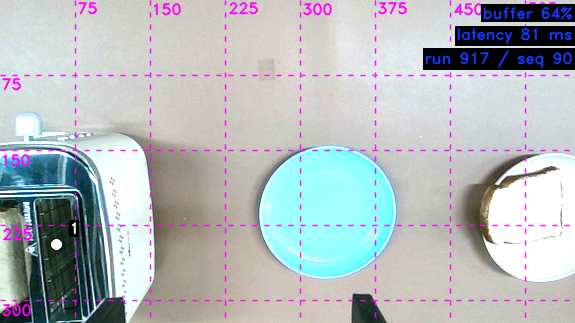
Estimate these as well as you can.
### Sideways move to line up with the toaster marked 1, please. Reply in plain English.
It's 21.8 cm to the left.

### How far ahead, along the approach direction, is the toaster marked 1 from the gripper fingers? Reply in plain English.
About 24.7 cm along the axis.

